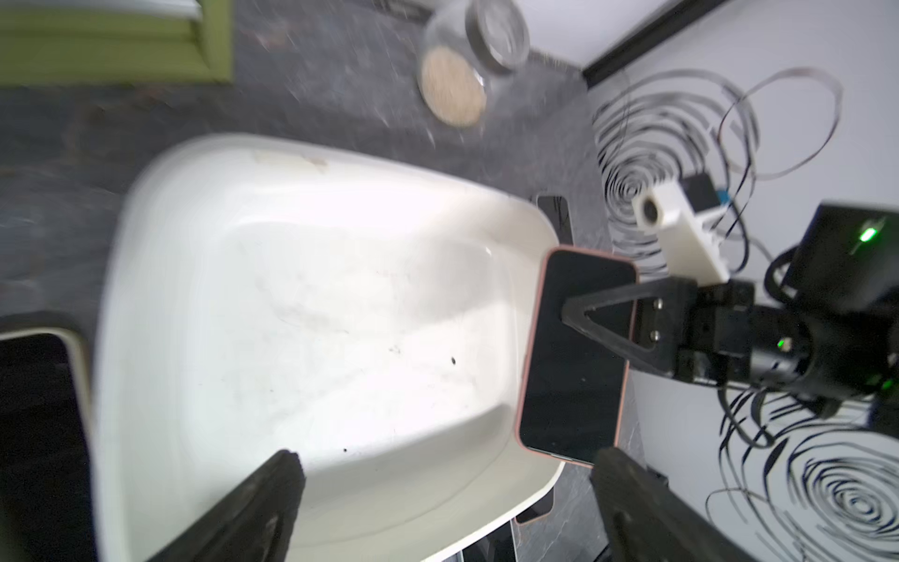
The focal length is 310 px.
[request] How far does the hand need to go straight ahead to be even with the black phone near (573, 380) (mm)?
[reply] Approximately 122 mm.
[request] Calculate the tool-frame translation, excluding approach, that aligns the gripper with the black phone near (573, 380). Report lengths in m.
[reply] Shift 0.098 m right and 0.083 m down.
